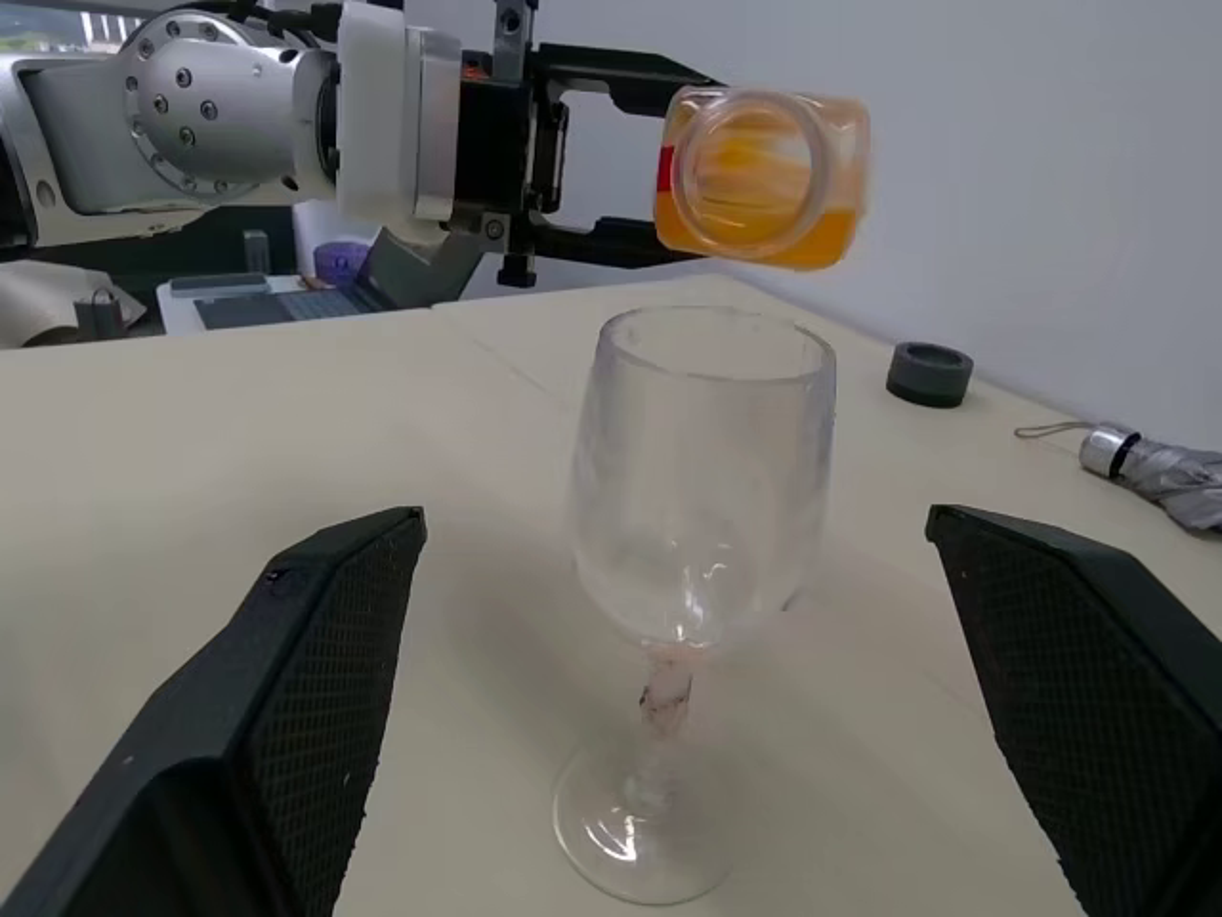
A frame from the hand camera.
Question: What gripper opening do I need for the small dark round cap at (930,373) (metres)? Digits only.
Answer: 0.061

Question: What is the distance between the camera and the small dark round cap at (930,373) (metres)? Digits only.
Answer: 0.623

